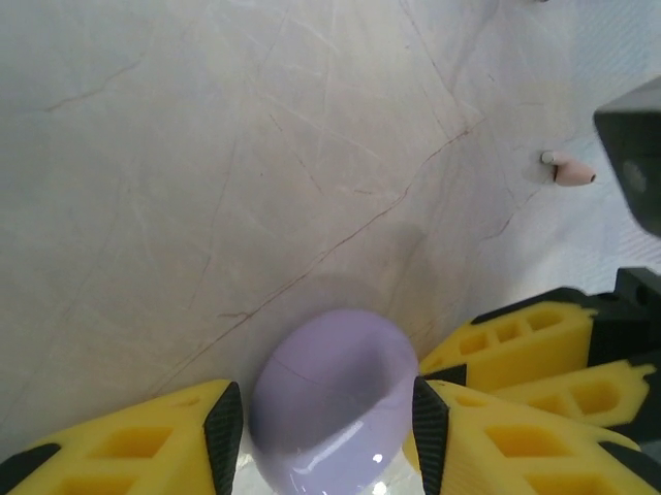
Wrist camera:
Tell me if the pale pink earbud is up or down from the round lilac charging case at (331, 396) in this photo.
[A] down
[B] up
=> B
Toward the round lilac charging case at (331, 396): does the pale pink earbud go closer to the camera or farther from the camera?
[A] closer
[B] farther
=> A
Horizontal centring check: should the pale pink earbud move left or right, with the camera held still?
[A] left
[B] right
=> A
